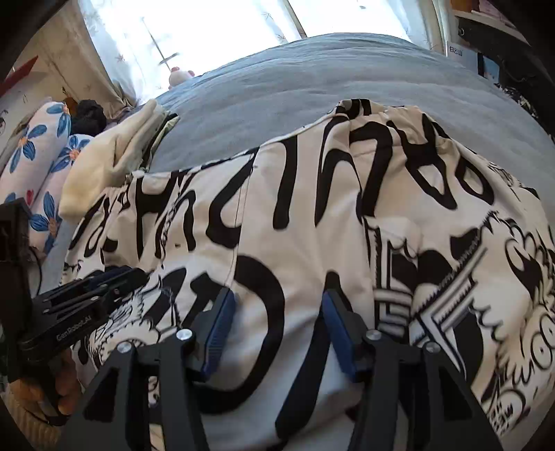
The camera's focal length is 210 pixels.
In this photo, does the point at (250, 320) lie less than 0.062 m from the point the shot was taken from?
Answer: No.
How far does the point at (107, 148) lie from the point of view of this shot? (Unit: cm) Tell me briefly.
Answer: Looking through the camera, the point at (107, 148) is about 27.6 cm away.
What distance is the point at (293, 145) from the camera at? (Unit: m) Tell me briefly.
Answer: The point at (293, 145) has a depth from the camera of 0.159 m.
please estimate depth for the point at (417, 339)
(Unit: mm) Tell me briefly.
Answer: The distance between the lens and the point at (417, 339) is 90 mm.
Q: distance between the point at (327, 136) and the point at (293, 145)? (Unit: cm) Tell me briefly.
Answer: The straight-line distance between the point at (327, 136) and the point at (293, 145) is 2.9 cm.
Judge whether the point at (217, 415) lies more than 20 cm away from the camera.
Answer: No.
